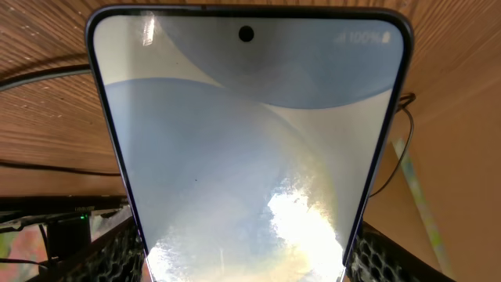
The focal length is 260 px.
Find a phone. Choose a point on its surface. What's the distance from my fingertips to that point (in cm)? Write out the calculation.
Where the fingertips would meet: pixel (248, 231), depth ≈ 9.5 cm
Phone: pixel (249, 91), depth ≈ 6.5 cm
Ahead = object depth - fingertip depth = 6.5 - 9.5 = -3.0 cm
Right of the fingertips ≈ 0.1 cm
Down from the fingertips ≈ -4.6 cm
Distance = sqrt(ahead^2 + right^2 + down^2) = sqrt((-3.0)^2 + 0.1^2 + (-4.6)^2) = 5.5 cm
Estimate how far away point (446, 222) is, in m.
0.721
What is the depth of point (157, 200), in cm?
8.1
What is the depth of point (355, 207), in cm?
8.0
